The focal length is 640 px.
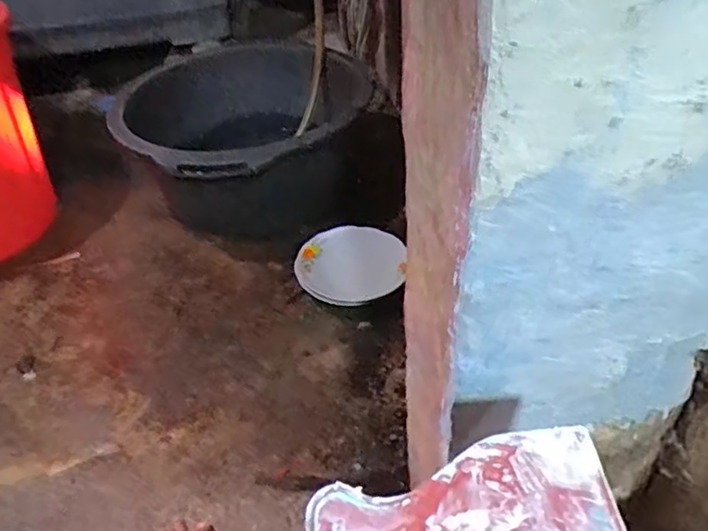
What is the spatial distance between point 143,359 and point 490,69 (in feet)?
3.20

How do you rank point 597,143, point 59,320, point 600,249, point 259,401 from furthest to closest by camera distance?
point 59,320 > point 259,401 > point 600,249 > point 597,143

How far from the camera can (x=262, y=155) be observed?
125.1 cm

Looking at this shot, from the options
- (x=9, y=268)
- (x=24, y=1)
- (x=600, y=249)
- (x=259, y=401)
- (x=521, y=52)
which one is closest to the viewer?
(x=521, y=52)

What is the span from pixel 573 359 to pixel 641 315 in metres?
0.05

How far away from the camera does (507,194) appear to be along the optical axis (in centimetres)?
31.7

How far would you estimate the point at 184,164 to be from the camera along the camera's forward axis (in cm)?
122.3

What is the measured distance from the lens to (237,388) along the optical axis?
1.03 metres

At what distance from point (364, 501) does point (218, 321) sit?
3.043 feet

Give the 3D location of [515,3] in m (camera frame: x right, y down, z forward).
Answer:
(0.064, -0.104, 0.253)

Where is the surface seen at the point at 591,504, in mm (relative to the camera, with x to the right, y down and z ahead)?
(109, 110, 292)

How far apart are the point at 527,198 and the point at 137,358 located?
0.95m

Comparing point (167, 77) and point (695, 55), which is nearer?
point (695, 55)

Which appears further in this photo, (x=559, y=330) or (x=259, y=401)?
(x=259, y=401)

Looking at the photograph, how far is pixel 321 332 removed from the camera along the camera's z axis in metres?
1.12

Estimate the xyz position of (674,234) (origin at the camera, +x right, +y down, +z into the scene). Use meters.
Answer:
(0.176, -0.017, 0.350)

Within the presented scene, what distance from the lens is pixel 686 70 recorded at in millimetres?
284

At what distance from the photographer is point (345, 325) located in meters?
1.13

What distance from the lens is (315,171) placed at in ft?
4.31

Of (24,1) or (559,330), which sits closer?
(559,330)

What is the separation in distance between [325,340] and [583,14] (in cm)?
89.7

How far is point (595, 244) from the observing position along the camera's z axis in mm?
346

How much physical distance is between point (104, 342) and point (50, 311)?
21.2 cm
